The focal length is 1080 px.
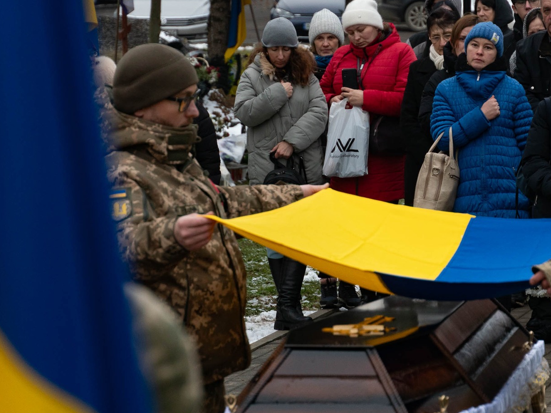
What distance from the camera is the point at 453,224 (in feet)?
15.7

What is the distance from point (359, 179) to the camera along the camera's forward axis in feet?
27.0

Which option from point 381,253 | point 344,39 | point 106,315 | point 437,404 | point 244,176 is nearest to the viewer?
point 106,315

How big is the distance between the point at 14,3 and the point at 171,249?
261 cm

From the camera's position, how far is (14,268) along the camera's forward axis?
2.99ft

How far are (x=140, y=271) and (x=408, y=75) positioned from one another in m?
4.90

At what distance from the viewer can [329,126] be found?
26.7ft

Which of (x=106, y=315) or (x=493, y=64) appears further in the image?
(x=493, y=64)

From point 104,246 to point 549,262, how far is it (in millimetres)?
2589

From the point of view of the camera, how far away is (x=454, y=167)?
7.17m

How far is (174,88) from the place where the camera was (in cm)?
379

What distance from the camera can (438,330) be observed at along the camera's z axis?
153 inches

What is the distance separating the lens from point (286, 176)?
7319mm

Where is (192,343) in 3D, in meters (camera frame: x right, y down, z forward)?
(-0.29, 0.47, 3.78)

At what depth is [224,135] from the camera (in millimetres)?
12845

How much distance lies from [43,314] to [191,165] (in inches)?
122

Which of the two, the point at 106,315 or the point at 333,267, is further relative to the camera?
the point at 333,267

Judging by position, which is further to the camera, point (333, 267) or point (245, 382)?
point (245, 382)

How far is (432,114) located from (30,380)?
21.6 feet

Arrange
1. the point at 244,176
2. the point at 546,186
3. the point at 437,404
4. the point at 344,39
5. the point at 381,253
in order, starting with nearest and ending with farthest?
the point at 437,404 → the point at 381,253 → the point at 546,186 → the point at 344,39 → the point at 244,176

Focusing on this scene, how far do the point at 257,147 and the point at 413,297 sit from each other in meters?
4.17

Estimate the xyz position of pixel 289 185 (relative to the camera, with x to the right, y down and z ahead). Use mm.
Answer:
(58, -90, 4561)

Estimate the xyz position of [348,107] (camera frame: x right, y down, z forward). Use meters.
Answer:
(0.55, -0.74, 8.06)
